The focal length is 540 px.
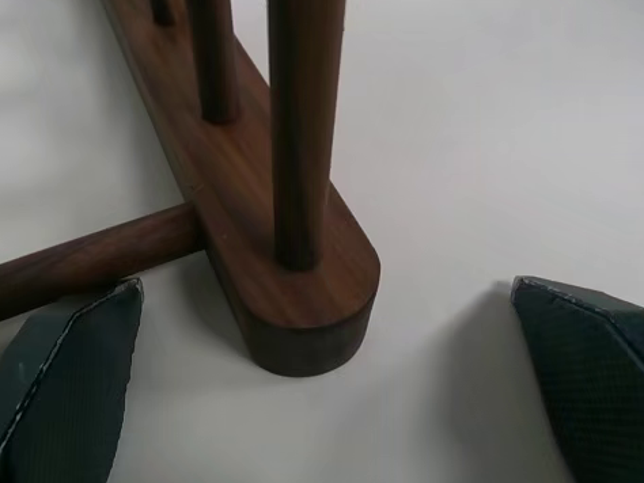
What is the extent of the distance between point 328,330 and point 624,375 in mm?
39

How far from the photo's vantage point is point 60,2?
0.170 meters

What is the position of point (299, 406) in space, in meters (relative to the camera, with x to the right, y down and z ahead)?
(-0.004, 0.029, 0.093)

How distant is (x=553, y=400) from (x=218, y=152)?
2.89 inches

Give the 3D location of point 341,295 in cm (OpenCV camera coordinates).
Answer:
(0.3, 0.8, 8.3)

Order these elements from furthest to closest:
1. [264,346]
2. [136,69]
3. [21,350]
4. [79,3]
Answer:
[79,3]
[136,69]
[264,346]
[21,350]

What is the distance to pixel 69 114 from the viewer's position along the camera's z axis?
136mm

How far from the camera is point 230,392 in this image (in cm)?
9.3

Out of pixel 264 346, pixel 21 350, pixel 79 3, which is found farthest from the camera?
pixel 79 3

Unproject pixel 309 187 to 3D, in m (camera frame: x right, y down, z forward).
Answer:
(-0.002, -0.007, 0.074)

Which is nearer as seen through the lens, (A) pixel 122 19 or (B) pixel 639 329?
(B) pixel 639 329

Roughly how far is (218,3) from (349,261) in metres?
0.050

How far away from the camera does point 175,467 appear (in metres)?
0.085

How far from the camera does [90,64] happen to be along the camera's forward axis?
0.149 metres

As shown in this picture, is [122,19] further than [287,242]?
Yes

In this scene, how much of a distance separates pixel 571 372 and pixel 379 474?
34mm

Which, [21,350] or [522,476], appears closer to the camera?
[21,350]

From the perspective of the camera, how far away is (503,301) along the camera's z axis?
109 millimetres

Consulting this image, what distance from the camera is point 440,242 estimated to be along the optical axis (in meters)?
0.117

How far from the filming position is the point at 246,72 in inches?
4.69

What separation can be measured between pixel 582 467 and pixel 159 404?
66mm

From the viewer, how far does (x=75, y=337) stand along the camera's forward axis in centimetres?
7.1

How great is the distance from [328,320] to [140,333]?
0.039m
